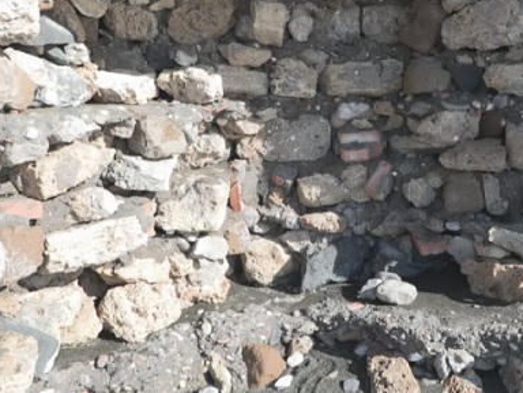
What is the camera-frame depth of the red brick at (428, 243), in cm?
304.7
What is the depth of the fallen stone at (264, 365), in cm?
268.0
